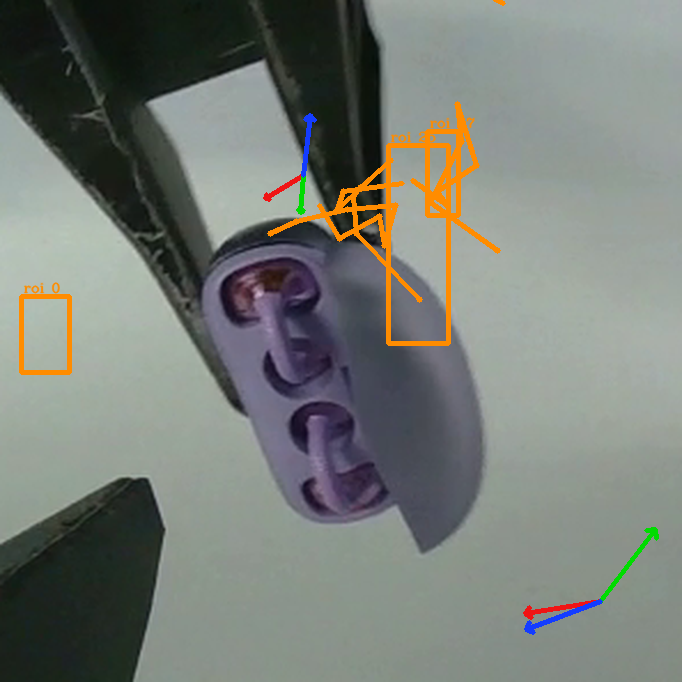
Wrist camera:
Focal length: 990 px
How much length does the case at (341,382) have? 66 millimeters
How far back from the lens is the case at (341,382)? 179 millimeters
